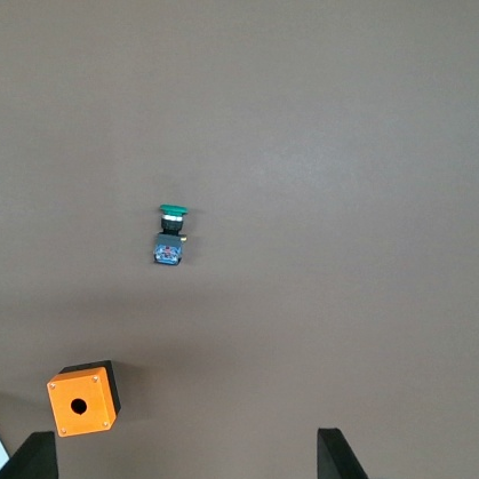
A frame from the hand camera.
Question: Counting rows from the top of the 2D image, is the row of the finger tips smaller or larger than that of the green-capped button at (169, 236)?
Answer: larger

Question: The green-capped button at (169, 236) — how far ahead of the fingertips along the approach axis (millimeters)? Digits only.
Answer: 441

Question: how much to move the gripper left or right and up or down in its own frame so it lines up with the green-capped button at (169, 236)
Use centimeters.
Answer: left 4.7, up 6.3

